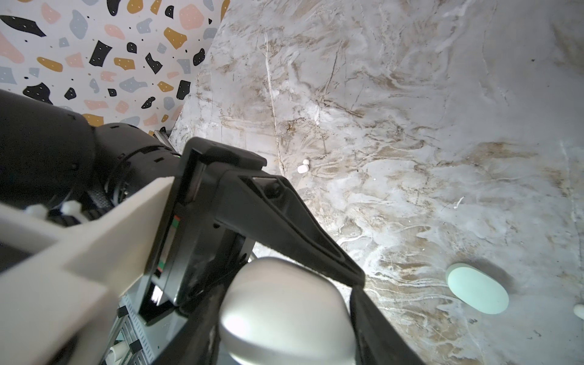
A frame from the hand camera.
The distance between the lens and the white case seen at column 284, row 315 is 77 mm.
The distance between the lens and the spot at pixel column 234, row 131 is 481 mm.
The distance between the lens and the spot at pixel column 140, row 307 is 111 mm.
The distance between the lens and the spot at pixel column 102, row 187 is 133 mm.
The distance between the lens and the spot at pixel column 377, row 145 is 332 mm.
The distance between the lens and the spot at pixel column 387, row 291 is 318 mm.
